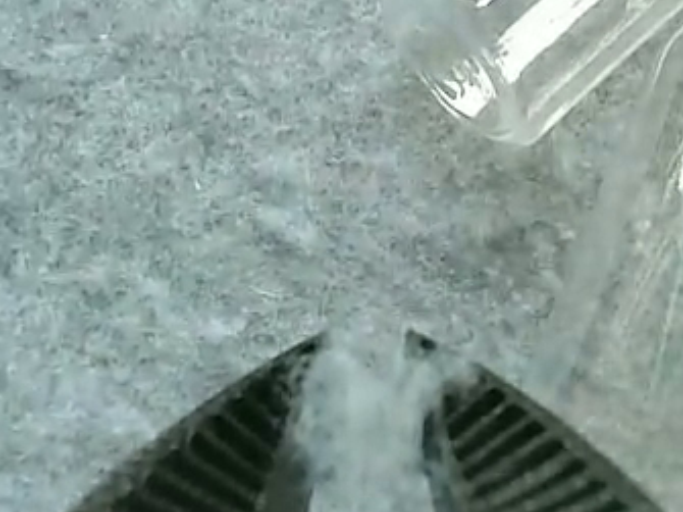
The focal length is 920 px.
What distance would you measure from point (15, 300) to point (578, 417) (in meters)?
0.110

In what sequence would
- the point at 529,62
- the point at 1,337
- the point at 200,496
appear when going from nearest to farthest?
the point at 200,496
the point at 529,62
the point at 1,337

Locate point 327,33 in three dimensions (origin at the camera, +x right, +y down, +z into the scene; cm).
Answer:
(-0.3, -4.8, 19.5)

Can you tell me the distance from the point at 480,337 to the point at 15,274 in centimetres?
9.2

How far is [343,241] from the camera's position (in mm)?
183

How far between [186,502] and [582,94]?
111 millimetres

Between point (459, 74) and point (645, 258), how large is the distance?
52 mm

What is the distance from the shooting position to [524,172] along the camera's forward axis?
184mm

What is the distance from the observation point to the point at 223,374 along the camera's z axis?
7.00 inches

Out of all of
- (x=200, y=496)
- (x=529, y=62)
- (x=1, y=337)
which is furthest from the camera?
(x=1, y=337)

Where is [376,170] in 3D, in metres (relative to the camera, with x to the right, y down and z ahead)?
(0.007, -0.017, 0.187)

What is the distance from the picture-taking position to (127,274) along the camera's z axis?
18.4 centimetres

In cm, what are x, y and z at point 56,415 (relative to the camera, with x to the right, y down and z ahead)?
(-5.3, 3.0, 17.8)

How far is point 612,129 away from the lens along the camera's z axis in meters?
0.186

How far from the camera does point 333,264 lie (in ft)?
0.597

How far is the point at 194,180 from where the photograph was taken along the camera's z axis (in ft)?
0.618

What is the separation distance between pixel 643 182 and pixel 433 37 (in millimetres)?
53

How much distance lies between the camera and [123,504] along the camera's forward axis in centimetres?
9.7

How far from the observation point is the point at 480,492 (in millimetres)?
100

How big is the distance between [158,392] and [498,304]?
67 mm

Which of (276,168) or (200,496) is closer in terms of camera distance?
(200,496)

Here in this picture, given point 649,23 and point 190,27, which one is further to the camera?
point 190,27

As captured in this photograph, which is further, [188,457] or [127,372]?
[127,372]
